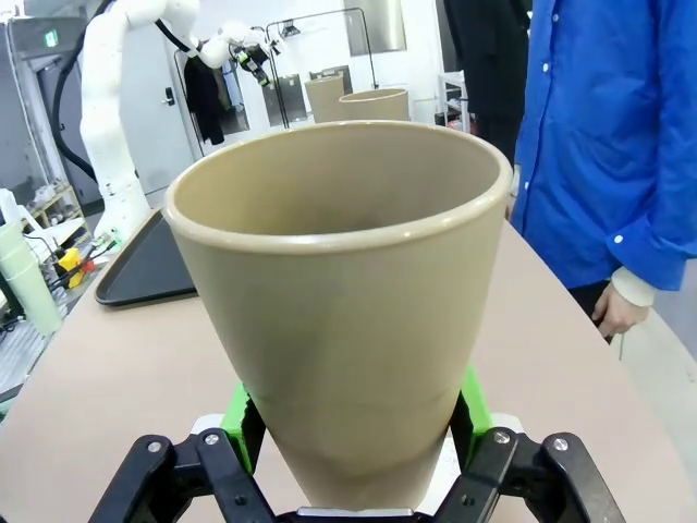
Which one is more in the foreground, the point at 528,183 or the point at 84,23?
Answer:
the point at 528,183
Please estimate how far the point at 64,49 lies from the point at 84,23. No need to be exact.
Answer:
44 cm
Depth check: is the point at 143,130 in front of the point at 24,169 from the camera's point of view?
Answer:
no
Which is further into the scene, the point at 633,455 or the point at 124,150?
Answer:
the point at 124,150
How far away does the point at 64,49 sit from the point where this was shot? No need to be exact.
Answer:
307 cm
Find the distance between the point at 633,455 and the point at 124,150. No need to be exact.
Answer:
107 cm
